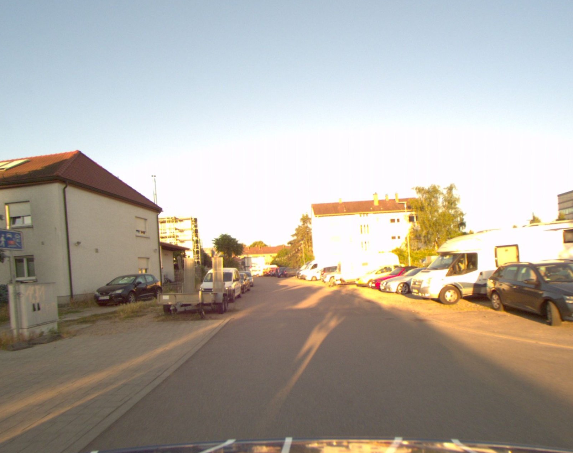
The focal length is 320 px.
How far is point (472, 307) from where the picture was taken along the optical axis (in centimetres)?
1081

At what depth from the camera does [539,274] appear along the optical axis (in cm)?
835

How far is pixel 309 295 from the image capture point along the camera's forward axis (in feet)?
63.9

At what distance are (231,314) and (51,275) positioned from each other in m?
9.18

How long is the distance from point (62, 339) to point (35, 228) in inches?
374

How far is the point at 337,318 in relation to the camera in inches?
400

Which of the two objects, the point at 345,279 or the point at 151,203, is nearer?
the point at 151,203

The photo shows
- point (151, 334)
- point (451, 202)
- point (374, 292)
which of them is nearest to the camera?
point (151, 334)

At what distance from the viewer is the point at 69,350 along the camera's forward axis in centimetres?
732

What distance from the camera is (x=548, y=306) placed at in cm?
728

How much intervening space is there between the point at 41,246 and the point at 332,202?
48217mm

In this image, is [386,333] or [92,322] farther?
[92,322]

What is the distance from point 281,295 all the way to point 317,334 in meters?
12.8

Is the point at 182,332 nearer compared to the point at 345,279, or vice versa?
the point at 182,332

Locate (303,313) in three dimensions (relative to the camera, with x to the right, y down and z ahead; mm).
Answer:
(662, 3332, 12077)

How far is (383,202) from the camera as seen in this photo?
57.4m

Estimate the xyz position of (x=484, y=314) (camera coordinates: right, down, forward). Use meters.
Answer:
(5.93, 2.63, 9.32)

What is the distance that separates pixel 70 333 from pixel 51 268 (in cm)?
783

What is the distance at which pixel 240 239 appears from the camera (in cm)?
4203

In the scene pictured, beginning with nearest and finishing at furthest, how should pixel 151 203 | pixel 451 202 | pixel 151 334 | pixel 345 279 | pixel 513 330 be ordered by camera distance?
pixel 513 330 < pixel 151 334 < pixel 151 203 < pixel 345 279 < pixel 451 202

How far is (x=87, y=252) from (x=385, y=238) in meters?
45.2

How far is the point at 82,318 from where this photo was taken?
11.8 meters

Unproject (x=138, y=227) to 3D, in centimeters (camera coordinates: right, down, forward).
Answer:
(-970, 12, 2164)
